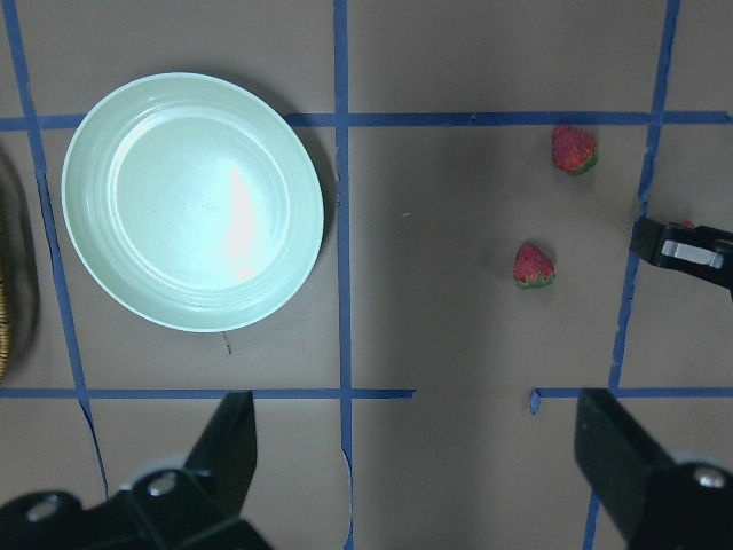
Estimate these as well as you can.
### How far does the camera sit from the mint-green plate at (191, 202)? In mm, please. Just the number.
421

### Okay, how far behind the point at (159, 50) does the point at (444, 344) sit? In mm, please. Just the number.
72

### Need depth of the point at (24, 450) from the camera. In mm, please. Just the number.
499

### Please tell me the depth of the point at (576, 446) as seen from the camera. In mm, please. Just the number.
146

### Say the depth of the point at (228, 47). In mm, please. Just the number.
390

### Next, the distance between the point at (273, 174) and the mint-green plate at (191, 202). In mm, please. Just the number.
69

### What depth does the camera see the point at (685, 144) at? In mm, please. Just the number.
409

